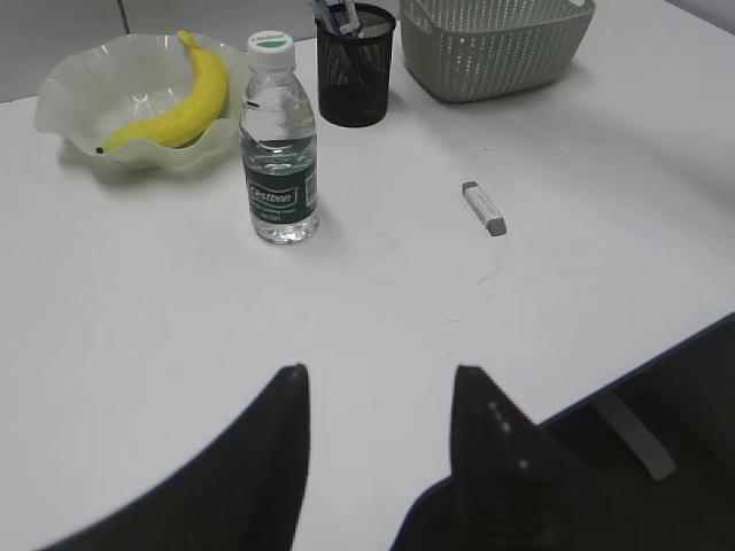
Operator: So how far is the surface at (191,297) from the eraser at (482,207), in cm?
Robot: About 26.7 cm.
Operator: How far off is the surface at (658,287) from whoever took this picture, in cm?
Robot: It's 47.4 cm away.
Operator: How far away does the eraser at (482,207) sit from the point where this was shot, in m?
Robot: It's 0.519 m away.
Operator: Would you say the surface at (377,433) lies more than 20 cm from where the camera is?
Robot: yes
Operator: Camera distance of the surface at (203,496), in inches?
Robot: Somewhere near 2.8 in.
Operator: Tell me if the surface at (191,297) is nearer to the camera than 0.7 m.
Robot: yes
